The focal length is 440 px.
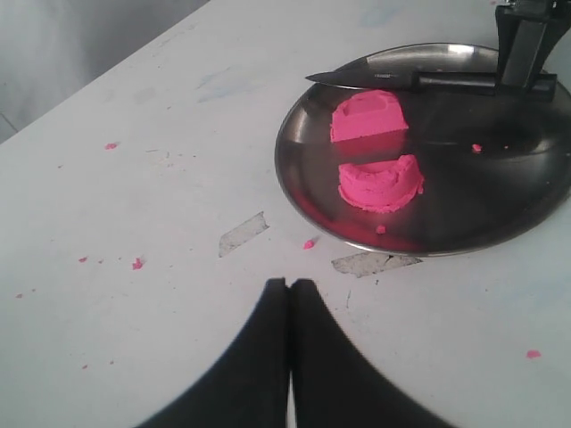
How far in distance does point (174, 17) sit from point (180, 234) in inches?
17.23

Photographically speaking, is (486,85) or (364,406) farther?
(486,85)

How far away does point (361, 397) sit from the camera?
0.066 meters

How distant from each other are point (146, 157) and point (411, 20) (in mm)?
356

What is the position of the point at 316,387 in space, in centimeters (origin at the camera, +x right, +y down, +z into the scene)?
(0.5, 3.0, 6.9)

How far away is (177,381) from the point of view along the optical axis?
1.034ft

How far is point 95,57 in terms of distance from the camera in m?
0.649

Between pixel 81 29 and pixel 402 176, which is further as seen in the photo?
pixel 81 29

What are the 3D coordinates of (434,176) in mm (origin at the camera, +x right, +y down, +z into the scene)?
(127, -15, 372)

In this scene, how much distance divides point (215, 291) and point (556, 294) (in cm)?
24.3

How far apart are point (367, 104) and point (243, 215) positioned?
15.3 centimetres

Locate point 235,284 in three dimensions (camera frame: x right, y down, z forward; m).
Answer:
(-0.040, 0.074, 0.357)

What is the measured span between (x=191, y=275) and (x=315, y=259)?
10.7cm

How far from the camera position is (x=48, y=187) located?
500mm

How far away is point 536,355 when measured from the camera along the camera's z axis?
268 millimetres

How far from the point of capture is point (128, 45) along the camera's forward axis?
0.672m

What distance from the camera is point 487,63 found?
1.421ft

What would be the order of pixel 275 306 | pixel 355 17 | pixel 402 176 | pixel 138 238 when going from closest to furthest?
pixel 275 306, pixel 402 176, pixel 138 238, pixel 355 17

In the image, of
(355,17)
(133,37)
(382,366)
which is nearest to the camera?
(382,366)

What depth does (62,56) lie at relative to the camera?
62.1 centimetres

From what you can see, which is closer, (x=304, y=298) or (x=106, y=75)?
(x=304, y=298)

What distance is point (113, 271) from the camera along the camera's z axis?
39.7 centimetres

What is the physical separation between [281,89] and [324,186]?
173 millimetres
